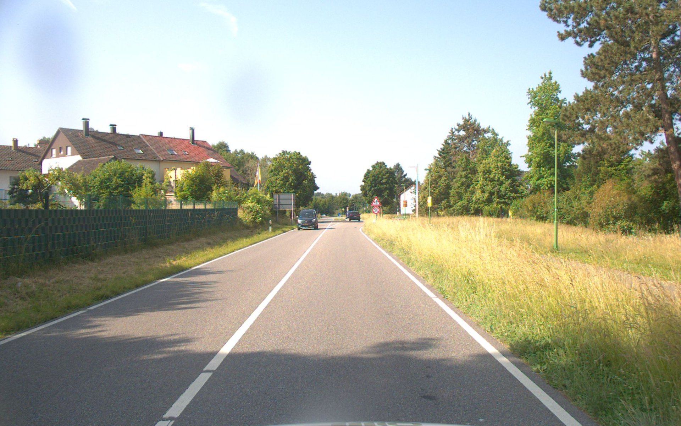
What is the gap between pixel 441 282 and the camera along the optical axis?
12.4m

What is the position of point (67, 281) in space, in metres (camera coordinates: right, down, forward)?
(-6.16, 1.51, 12.69)

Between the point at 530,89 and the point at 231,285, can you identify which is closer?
the point at 231,285

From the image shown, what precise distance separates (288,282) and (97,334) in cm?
537

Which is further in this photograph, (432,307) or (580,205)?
(580,205)

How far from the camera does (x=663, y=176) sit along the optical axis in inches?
1207

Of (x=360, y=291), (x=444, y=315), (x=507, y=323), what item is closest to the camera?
(x=507, y=323)

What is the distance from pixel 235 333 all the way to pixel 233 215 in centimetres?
3389

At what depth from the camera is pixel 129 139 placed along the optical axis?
251ft

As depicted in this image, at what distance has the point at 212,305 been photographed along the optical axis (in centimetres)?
969

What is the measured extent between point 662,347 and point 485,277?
209 inches

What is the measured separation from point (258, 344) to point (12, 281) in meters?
7.78

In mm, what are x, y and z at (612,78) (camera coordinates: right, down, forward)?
(13092, -6136, 28156)

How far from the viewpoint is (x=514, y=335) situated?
6.88 metres

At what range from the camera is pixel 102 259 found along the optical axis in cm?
1676

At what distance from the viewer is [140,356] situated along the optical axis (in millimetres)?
6328

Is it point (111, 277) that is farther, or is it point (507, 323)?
point (111, 277)

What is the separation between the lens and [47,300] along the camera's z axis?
1062cm

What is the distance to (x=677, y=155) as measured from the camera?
31.0 metres

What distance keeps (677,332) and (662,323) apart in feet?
2.22

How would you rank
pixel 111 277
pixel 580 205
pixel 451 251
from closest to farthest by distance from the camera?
pixel 451 251, pixel 111 277, pixel 580 205

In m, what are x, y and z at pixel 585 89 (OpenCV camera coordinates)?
(12.45, -5.96, 29.82)

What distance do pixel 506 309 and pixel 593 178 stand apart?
184 feet
